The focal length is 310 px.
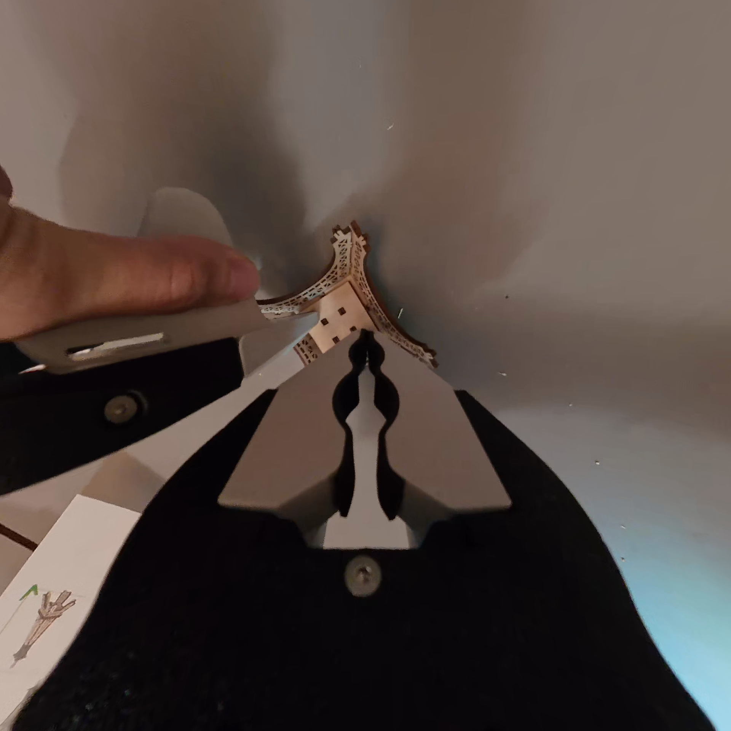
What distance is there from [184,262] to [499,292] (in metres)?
0.13

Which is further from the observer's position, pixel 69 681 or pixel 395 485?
pixel 395 485

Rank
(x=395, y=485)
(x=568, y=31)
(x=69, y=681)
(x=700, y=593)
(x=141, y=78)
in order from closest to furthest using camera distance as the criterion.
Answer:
1. (x=69, y=681)
2. (x=395, y=485)
3. (x=568, y=31)
4. (x=141, y=78)
5. (x=700, y=593)

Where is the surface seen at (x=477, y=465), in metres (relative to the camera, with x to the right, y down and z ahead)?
(0.027, 0.024, 0.073)

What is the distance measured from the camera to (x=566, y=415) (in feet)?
0.57

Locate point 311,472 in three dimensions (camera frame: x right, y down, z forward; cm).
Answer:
(-1.2, 2.5, 7.1)

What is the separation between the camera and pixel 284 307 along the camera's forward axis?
0.486 ft

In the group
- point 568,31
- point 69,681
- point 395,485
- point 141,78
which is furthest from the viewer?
point 141,78

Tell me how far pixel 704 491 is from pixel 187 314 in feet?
0.94

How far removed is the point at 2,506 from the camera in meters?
0.28

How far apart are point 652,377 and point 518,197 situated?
0.12m

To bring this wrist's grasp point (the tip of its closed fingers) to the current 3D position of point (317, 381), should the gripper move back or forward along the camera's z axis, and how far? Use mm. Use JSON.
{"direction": "back", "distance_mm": 52}

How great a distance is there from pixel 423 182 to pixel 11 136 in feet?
0.63

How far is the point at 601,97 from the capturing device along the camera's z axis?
0.11m

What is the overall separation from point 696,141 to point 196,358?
19.2 cm

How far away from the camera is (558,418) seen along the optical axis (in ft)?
0.57

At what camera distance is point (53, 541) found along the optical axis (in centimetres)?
19.7

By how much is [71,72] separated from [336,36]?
0.11 metres

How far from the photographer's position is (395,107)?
0.12m

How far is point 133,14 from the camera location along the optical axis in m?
0.12

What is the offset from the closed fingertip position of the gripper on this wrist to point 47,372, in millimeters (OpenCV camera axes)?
(-62, 16, -93)

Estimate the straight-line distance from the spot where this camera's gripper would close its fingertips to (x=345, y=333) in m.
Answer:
0.01

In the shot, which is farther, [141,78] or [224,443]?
[141,78]

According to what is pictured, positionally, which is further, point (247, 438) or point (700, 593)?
point (700, 593)

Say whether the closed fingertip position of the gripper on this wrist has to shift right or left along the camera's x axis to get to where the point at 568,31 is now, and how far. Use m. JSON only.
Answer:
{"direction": "right", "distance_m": 0.071}

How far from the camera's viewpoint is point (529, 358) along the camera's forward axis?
0.529 ft

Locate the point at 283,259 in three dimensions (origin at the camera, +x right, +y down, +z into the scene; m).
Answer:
(-0.041, -0.053, 0.154)
